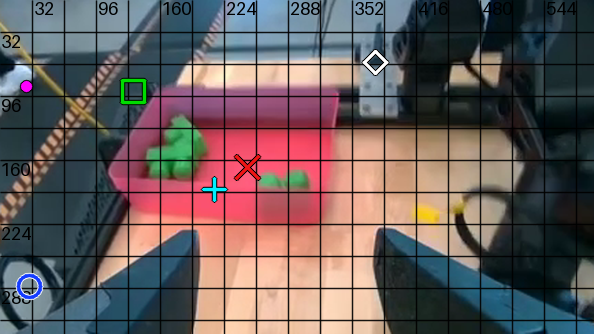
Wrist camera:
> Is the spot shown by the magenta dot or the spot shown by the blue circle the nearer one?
The spot shown by the blue circle
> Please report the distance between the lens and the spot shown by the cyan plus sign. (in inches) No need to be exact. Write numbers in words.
Nineteen inches
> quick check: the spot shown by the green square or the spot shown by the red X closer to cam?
The spot shown by the red X
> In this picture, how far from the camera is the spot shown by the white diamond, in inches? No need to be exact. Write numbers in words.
Twenty-seven inches
